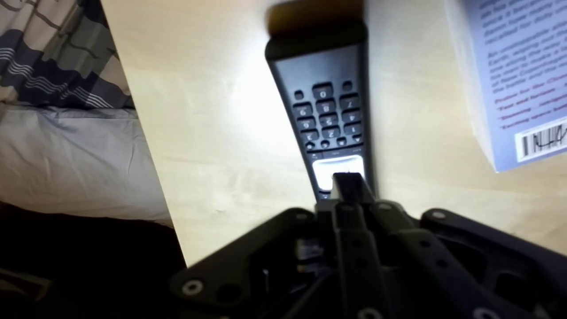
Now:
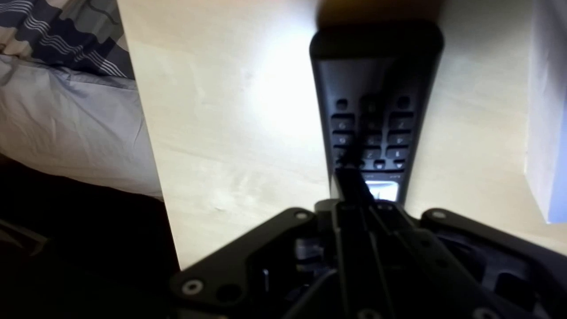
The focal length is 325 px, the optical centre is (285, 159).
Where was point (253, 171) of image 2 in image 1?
[245, 169]
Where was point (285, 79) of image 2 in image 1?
[261, 83]
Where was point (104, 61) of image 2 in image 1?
[90, 95]
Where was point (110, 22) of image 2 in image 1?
[91, 57]
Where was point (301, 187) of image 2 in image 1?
[290, 177]
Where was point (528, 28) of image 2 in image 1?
[443, 15]
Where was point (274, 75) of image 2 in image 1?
[251, 81]
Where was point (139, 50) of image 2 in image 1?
[134, 75]
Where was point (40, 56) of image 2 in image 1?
[26, 99]
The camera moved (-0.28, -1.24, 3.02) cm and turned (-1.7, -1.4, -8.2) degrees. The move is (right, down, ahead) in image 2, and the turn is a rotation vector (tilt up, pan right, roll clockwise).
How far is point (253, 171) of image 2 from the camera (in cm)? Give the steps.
Match in image 1: (245, 169)
Lens distortion: small
With the camera's turn undone = (245, 169) rotated by (1.7, 1.4, 8.2) degrees = (253, 154)
Disparity in y = 154 - 171 = -17 px
Pixels from centre = 154 - 159 = -5 px
Depth = (focal length * move down - pixels from centre * move ahead) / disparity = (325 * (-1.24) - (-5) * 3.02) / (-17) = (-403 - (-15.1)) / (-17) = -387.9 / (-17) = 22.8 cm
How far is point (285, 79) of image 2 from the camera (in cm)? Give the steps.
Match in image 1: (261, 83)
Lens distortion: small
With the camera's turn undone = (261, 83) rotated by (1.7, 1.4, 8.2) degrees = (281, 71)
Disparity in y = 71 - 79 = -8 px, too small to triangulate
Depth: about 16.7 cm
